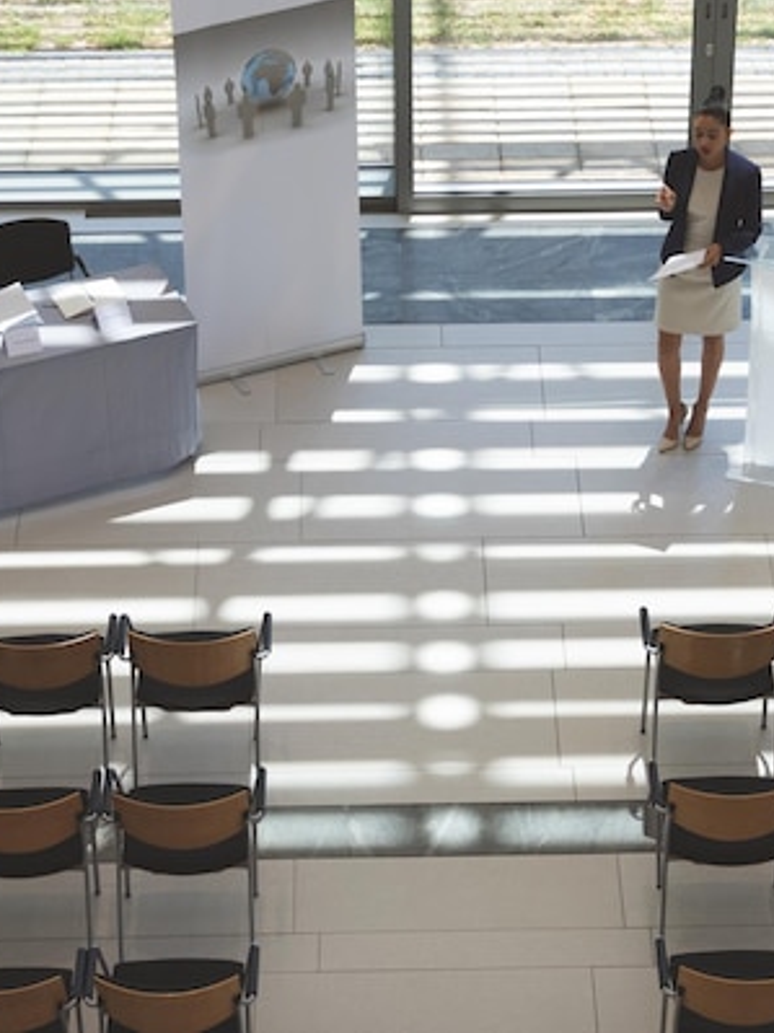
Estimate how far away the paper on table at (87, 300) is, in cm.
1095.7
